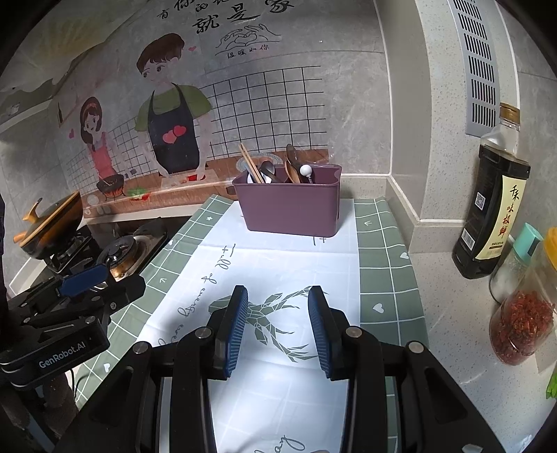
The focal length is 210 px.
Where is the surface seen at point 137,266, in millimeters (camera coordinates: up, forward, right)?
(-62, 375, -293)

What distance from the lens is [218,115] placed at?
0.433 m

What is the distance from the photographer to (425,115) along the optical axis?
212 mm

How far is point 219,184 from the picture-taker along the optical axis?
1.758 ft

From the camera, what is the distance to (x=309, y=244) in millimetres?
369

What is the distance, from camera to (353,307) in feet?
0.830

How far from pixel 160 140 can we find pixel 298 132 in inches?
15.05

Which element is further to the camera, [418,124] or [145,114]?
[145,114]

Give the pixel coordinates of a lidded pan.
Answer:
(52, 227)

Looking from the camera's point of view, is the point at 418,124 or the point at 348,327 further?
the point at 418,124

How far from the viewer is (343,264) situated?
316 millimetres

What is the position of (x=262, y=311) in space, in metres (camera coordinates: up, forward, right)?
(-0.099, 0.272, -0.020)

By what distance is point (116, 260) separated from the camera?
0.370 meters

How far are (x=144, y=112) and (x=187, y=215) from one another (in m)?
0.338

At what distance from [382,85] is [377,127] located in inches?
3.89

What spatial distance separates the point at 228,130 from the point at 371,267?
0.424m

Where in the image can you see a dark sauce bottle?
[494,209]

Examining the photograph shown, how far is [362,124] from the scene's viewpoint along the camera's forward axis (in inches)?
15.29
